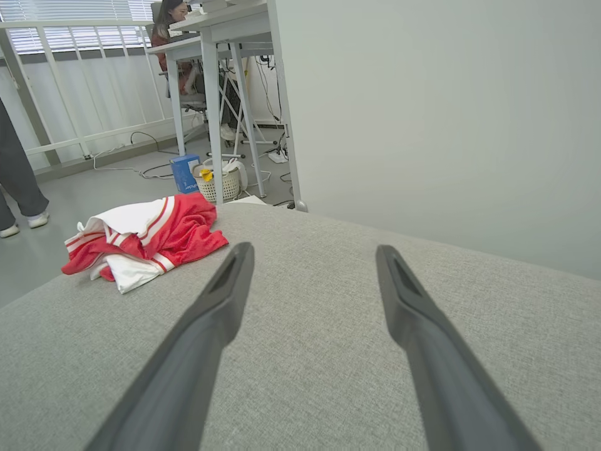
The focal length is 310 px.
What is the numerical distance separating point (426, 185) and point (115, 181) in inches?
86.79

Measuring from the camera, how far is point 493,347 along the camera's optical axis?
0.752 feet

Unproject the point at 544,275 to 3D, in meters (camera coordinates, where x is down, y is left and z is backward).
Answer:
(0.051, -0.246, -0.303)

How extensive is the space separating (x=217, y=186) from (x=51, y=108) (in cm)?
205.7

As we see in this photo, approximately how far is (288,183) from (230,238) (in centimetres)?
119.2

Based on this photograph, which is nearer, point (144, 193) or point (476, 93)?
point (476, 93)

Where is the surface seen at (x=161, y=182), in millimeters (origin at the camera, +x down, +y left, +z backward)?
(-271, 882, -1950)

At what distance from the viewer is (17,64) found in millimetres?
2114

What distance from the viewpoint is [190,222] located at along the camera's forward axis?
1.398 ft

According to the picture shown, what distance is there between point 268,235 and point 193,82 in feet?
7.26

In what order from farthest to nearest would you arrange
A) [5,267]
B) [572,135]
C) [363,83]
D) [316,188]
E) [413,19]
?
[5,267]
[316,188]
[363,83]
[413,19]
[572,135]

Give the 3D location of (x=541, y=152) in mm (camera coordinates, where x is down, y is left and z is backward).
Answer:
(-104, -342, -427)

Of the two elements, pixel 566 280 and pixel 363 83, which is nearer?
pixel 566 280

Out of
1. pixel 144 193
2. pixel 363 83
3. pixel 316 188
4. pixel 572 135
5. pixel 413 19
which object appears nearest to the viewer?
pixel 572 135

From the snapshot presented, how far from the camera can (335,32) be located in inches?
22.25

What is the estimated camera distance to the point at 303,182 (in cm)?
79.6

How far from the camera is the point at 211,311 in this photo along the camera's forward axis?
0.263ft

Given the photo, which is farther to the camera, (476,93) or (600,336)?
(476,93)

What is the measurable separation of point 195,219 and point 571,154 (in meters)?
0.53

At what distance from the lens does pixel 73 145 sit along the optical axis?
2450 millimetres

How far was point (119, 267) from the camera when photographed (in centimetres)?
37.0

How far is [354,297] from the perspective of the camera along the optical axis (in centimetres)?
29.8

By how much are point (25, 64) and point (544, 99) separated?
121.43 inches
